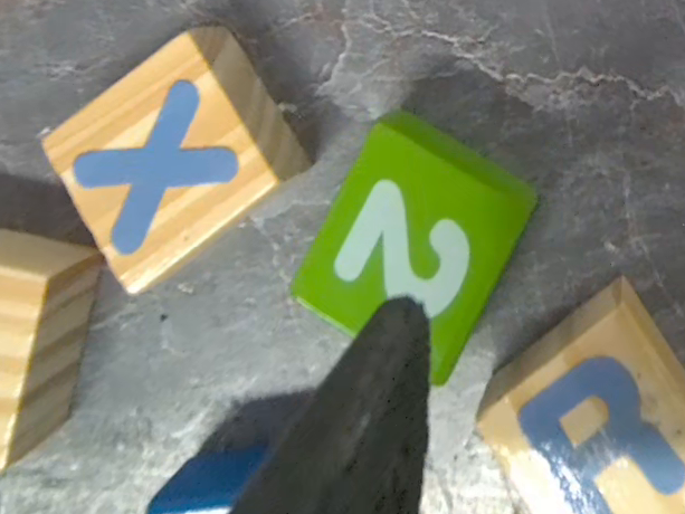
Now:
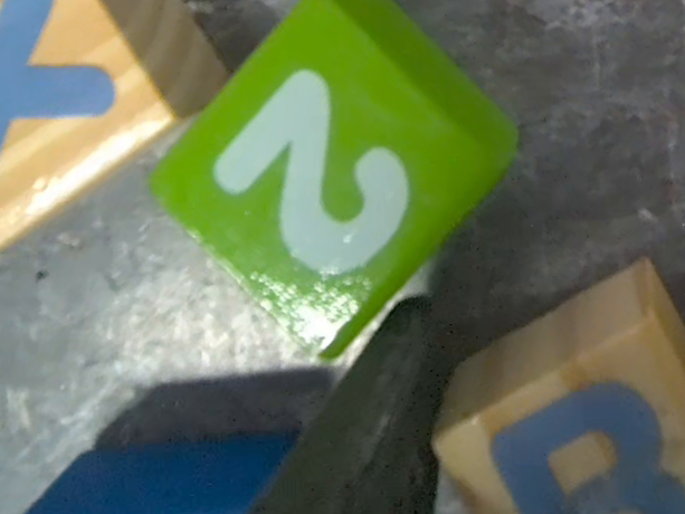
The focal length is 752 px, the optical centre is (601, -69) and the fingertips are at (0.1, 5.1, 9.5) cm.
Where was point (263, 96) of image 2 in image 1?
[358, 205]
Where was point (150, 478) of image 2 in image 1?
[245, 469]
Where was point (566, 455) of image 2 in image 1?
[573, 417]
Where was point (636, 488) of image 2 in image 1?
[625, 437]
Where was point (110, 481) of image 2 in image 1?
[208, 480]
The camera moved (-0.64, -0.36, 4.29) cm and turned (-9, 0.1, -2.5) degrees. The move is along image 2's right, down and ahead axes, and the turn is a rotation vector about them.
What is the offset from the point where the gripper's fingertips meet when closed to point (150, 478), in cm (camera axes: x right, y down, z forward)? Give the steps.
Same point in image 1: (245, 469)
Lens distortion: small
Without the rotation = (245, 469) rotated by (9, -0.1, 2.5) degrees = (257, 294)
Disparity in y = 294 - 478 = -184 px
Pixels from centre = 294 - (-69) = 363 px
Depth = (focal length * move down - pixels from centre * move ahead) / disparity = (752 * (-0.36) - 363 * 4.29) / (-184) = (-270.72 - 1557.27) / (-184) = -1827.99 / (-184) = 9.9 cm
Right of the camera ≈ -6.0 cm
Down from the camera ≈ 6.8 cm
Offset = (right, down, depth) - fingertips = (-6.0, 6.8, 9.9) - (0.1, 5.1, 9.5) = (-6.1, 1.7, 0.4) cm
Would closing now pinch that exact spot? no
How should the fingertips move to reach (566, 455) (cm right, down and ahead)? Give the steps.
Same point in image 1: (573, 417)
Lens distortion: small
Without the rotation = (573, 417) rotated by (9, -0.1, 2.5) degrees = (557, 262)
Disparity in y = 262 - 455 = -193 px
Pixels from centre = 262 - (-69) = 331 px
Depth = (focal length * move down - pixels from centre * move ahead) / disparity = (752 * (-0.36) - 331 * 4.29) / (-193) = (-270.72 - 1419.99) / (-193) = -1690.71 / (-193) = 8.8 cm
Right of the camera ≈ -0.4 cm
Down from the camera ≈ 5.7 cm
Offset = (right, down, depth) - fingertips = (-0.4, 5.7, 8.8) - (0.1, 5.1, 9.5) = (-0.5, 0.6, -0.7) cm
Would closing now pinch that exact spot? yes
